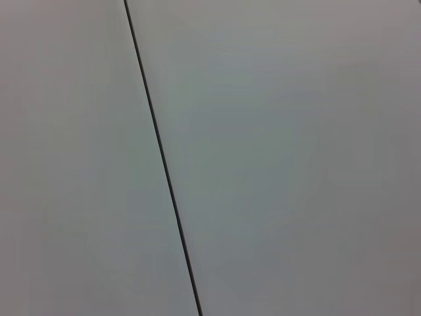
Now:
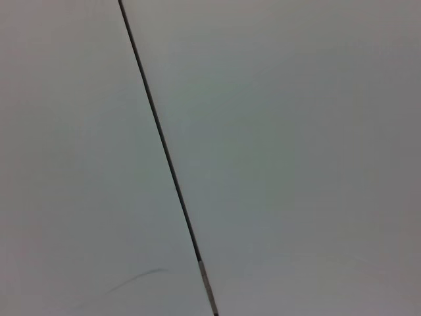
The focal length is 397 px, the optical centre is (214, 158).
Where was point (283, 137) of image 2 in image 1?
[308, 279]
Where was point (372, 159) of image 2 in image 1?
[396, 306]
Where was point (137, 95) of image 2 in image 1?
[171, 232]
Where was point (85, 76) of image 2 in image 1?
[126, 213]
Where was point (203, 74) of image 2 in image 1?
[232, 213]
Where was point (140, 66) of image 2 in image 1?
[175, 205]
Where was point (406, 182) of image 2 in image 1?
out of view
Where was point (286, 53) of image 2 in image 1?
[308, 198]
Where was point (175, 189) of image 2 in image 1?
out of view
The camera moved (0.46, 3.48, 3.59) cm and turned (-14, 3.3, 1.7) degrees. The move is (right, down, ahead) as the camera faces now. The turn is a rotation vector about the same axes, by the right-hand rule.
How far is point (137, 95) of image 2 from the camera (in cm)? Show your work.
Match in image 1: (171, 232)
Lens distortion: small
Without the rotation = (171, 232) rotated by (14, -3.3, -1.7) degrees = (149, 136)
Shift in y = 136 - 95 = 41 px
Pixels from centre = 136 - 158 = -22 px
Depth = (focal length * move down - pixels from centre * move ahead) / shift = (397 * 3.48 - (-22) * 3.59) / 41 = (1381.56 - (-78.98)) / 41 = 1460.54 / 41 = 35.6 cm
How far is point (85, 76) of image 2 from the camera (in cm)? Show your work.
Match in image 1: (126, 213)
Lens distortion: small
Without the rotation = (126, 213) rotated by (14, -3.3, -1.7) degrees = (102, 119)
Shift in y = 119 - 76 = 43 px
Pixels from centre = 119 - 158 = -39 px
Depth = (focal length * move down - pixels from centre * move ahead) / shift = (397 * 3.48 - (-39) * 3.59) / 43 = (1381.56 - (-140.01)) / 43 = 1521.57 / 43 = 35.4 cm
